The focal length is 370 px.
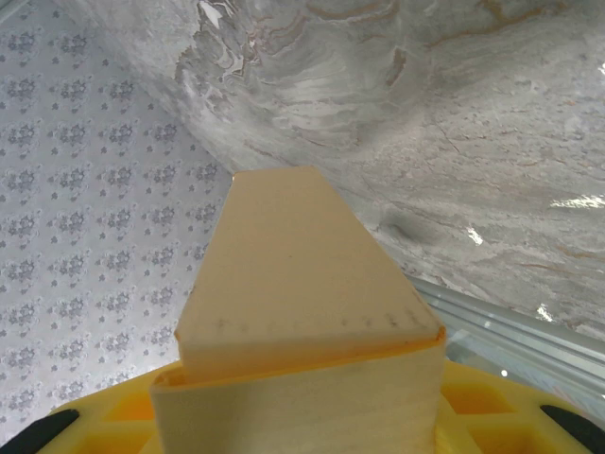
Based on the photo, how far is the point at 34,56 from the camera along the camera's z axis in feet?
2.27

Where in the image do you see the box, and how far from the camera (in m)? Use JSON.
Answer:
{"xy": [293, 284], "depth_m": 0.065}

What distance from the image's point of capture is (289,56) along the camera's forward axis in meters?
0.21

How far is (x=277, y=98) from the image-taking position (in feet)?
0.90

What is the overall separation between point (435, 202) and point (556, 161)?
94 millimetres

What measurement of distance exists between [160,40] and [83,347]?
0.65 metres

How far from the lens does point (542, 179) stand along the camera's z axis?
145mm

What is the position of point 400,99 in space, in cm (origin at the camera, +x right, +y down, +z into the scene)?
(4.5, -5.9, 17.0)

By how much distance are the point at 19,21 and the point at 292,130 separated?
71.1 cm

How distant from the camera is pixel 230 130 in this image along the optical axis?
461 millimetres

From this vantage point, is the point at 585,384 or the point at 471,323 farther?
the point at 471,323

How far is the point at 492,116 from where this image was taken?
138mm

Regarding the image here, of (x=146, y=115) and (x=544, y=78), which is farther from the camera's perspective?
(x=146, y=115)

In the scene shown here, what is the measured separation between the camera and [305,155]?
33.2 cm

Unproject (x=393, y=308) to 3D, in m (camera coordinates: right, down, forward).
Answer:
(0.014, 0.013, 0.058)

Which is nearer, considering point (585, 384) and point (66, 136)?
point (585, 384)

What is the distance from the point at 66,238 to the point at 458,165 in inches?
30.61

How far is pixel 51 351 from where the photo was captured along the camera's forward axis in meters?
0.73
